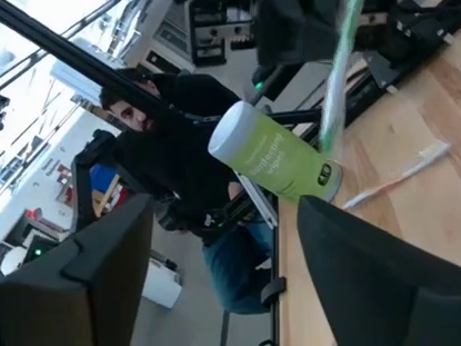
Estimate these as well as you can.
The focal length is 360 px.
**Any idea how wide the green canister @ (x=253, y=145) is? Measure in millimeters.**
100 millimeters or so.

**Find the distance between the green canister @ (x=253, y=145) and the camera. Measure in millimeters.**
Close to 576 millimeters.

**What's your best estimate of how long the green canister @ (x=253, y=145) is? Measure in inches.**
9.0 inches end to end.

